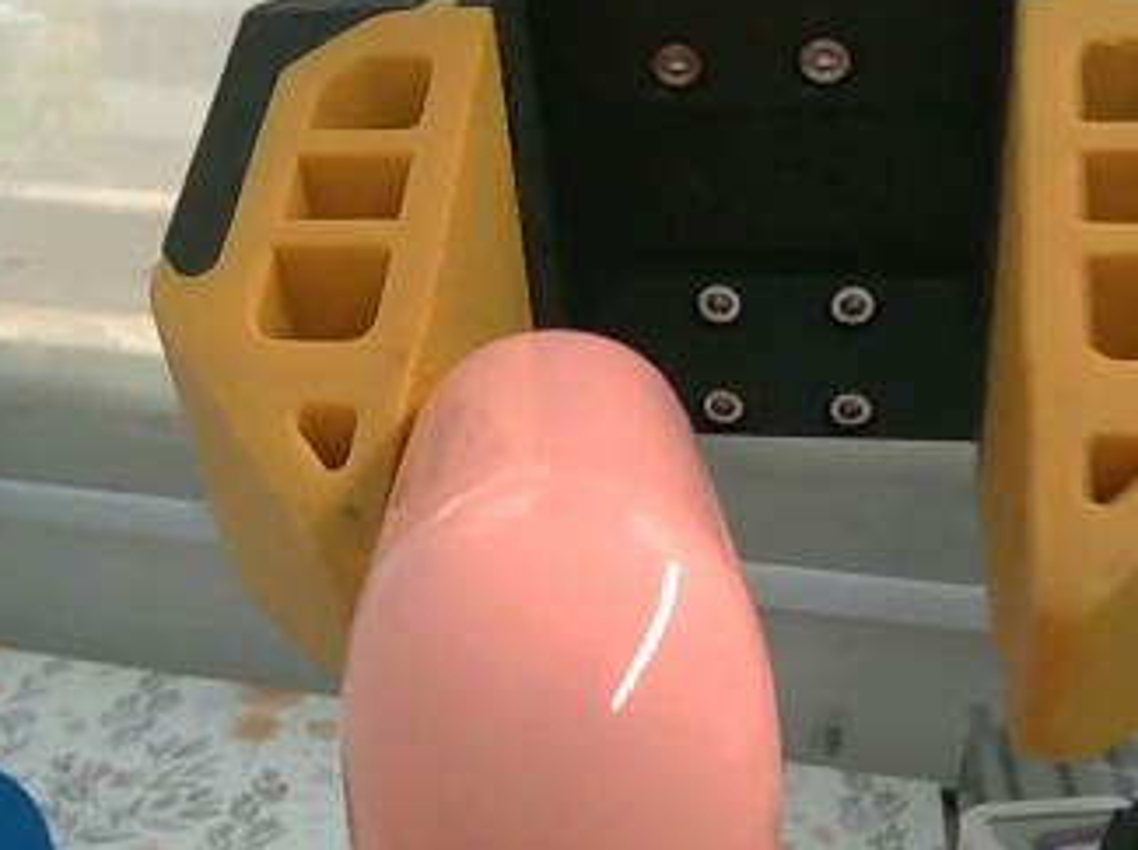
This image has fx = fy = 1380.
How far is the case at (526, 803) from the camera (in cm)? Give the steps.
Actual size ≈ 2.0 cm
Edge pixels: (347, 816), (780, 787)
Size in the image = √((780 - 347)² + (816 - 787)²) = 434 px
Depth = focal length · actual size / size in the image = 1380 · 2.0 / 434 = 6.4 cm
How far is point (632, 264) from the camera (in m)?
0.165
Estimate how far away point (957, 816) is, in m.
0.718
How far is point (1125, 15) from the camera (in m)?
0.114
